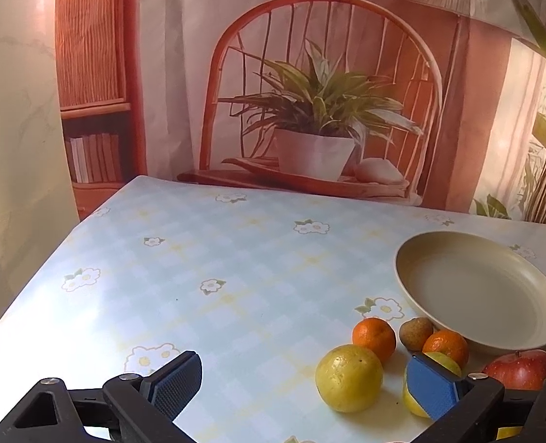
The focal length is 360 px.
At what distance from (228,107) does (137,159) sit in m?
0.21

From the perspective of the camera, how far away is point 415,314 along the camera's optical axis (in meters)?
0.31

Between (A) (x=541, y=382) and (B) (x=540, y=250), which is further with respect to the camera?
(B) (x=540, y=250)

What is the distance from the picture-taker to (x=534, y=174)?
0.59 m

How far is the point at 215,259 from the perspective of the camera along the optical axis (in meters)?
0.39

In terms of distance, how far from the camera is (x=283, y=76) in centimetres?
57.8

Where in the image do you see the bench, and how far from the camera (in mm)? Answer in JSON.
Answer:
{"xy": [214, 292], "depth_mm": 337}

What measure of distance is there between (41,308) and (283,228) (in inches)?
11.67

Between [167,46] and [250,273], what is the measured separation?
44.7cm

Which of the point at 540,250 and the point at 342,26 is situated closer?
the point at 540,250

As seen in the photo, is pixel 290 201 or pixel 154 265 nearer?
pixel 154 265

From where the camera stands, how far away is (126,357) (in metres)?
0.26

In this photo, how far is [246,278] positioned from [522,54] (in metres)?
0.61

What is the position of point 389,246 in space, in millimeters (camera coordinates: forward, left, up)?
(424, -141, -28)

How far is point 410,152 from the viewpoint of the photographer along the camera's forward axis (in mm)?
610

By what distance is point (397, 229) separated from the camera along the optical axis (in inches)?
18.25

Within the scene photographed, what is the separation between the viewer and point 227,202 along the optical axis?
0.51 m

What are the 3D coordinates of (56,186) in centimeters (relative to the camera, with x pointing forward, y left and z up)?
(85.4, 58.6, 11.3)
